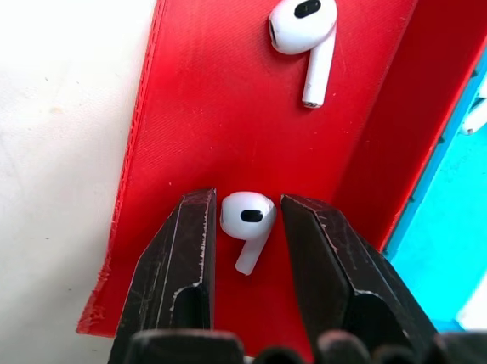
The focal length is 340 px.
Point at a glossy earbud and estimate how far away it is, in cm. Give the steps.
Position in the image: (302, 20)
Opposite edges: (272, 44), (333, 48)
Apparent span = sqrt((333 - 272)**2 + (48 - 44)**2) = 61 px
Real span ~ 1.6 cm
Depth = focal length * real span / apparent span = 340 * 1.6 / 61 = 8.9 cm
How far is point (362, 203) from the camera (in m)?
0.096
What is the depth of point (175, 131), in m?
0.100
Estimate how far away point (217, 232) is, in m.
0.109
